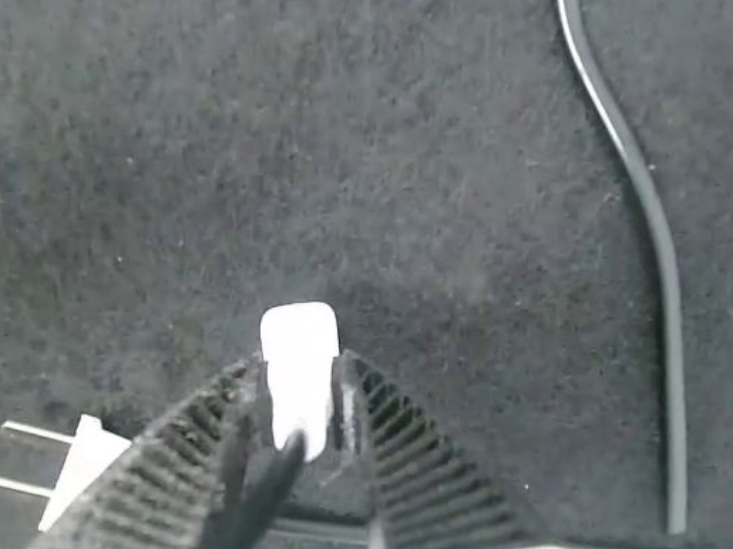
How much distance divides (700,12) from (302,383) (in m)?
0.103

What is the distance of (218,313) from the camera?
13.8 cm

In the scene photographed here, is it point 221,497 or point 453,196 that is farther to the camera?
point 453,196

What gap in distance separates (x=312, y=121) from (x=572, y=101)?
5.1 cm

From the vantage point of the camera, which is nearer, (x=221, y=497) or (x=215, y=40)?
(x=221, y=497)

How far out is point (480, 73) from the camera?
0.420 feet

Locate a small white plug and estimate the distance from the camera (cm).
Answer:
(299, 344), 12.6 cm

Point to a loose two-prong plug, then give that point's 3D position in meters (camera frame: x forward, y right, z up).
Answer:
(71,462), at (0.141, -0.066, -0.042)

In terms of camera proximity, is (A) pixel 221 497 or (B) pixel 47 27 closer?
(A) pixel 221 497

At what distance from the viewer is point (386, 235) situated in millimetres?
135

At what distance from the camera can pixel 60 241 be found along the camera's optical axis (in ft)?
0.436

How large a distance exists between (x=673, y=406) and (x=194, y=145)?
4.58 inches

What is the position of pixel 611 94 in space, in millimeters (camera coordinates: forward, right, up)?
(130, 47, 35)

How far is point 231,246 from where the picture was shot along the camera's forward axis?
0.135 metres

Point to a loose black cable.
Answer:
(649, 201)

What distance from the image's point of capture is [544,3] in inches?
4.94

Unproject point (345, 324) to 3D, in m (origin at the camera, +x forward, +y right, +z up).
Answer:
(0.139, -0.005, -0.011)

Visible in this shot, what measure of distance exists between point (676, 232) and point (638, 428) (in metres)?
0.044

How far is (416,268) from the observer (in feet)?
0.450

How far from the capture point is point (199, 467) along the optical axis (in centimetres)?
9.3
